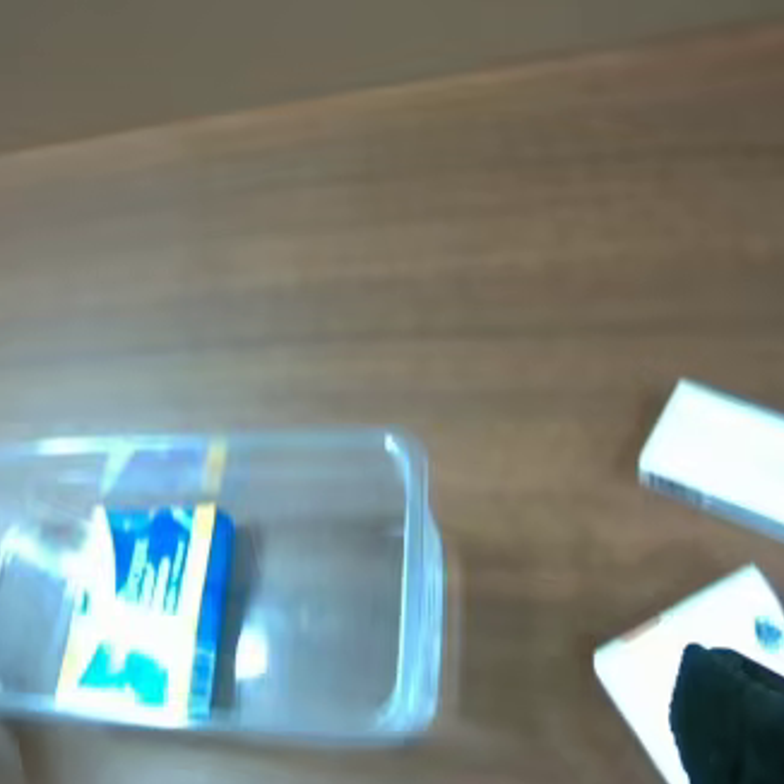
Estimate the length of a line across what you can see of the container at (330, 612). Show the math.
True span ≈ 14.5 cm
Opposite edges: (125, 722), (147, 439)
Span in pixels = sqrt((147 - 125)^2 + (722 - 439)^2) = 284 px
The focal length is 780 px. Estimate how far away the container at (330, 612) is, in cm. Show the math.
Depth = focal length * true span / span in pixels = 780 * 14.5 / 284 = 39.8 cm
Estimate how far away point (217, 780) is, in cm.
40.1
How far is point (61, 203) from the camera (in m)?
0.665
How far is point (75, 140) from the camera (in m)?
0.699
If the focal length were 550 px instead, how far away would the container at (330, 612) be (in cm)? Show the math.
Depth = focal length * true span / span in pixels = 550 * 14.5 / 284 = 28.1 cm
